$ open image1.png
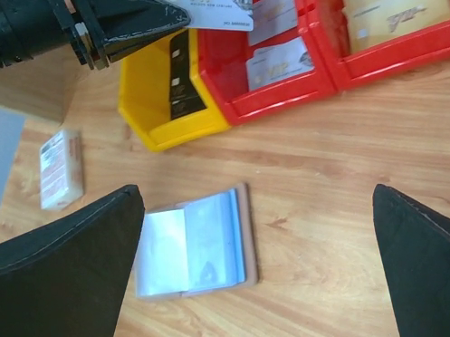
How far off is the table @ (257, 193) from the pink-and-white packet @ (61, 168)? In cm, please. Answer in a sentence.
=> The 3D distance between the pink-and-white packet @ (61, 168) and the table @ (257, 193) comes to 33.6cm.
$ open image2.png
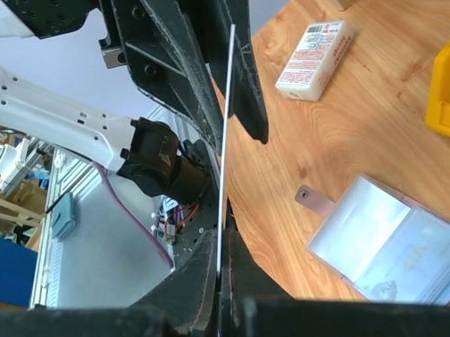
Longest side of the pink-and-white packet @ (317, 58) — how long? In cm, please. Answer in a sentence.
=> Physically, the pink-and-white packet @ (317, 58) is about 11.7cm in length.
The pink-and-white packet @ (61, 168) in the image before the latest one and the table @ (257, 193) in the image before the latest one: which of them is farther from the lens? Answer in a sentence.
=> Between the table @ (257, 193) in the image before the latest one and the pink-and-white packet @ (61, 168) in the image before the latest one, the one that lies farther from the camera is the pink-and-white packet.
